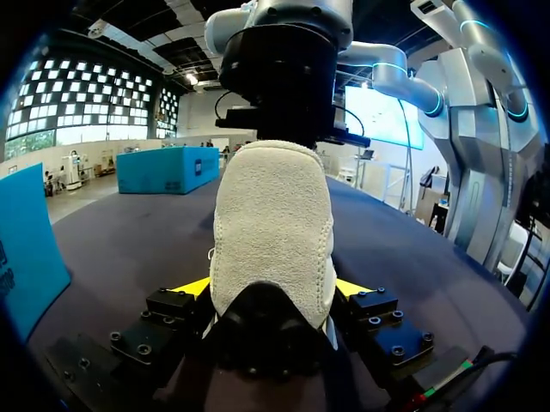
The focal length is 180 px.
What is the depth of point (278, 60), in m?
0.07
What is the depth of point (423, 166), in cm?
243.9
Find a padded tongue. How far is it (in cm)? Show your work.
Position in the image: (273, 216)
Opposite edges: (213, 226), (332, 237)
Size in the image = √((332 - 213)² + (237 - 226)²) = 120 px
True size ≈ 5.9 cm
Depth = focal length × true size / size in the image = 180 × 5.9 / 120 = 8.8 cm
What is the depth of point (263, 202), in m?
0.09
